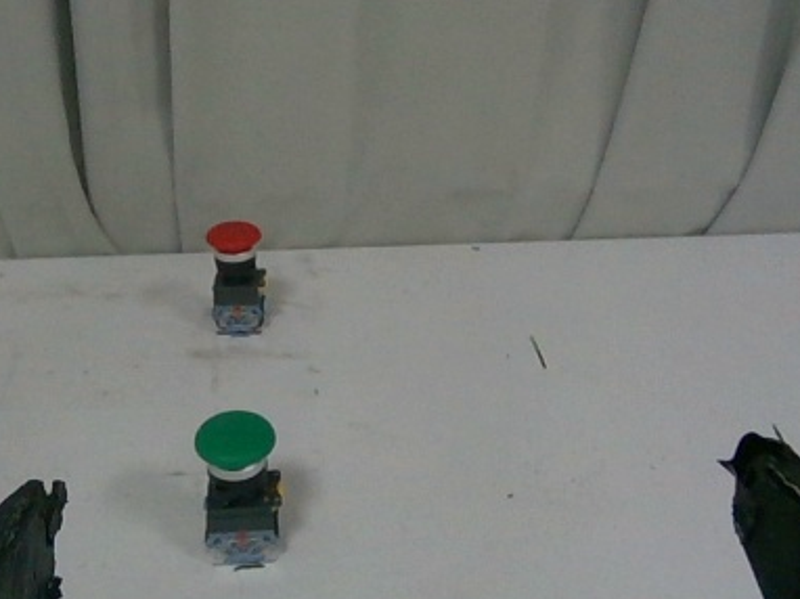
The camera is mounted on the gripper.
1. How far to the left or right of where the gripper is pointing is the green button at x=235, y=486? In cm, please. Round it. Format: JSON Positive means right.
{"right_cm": -4}
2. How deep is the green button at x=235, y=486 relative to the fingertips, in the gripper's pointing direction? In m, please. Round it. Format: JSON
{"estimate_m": 0.22}
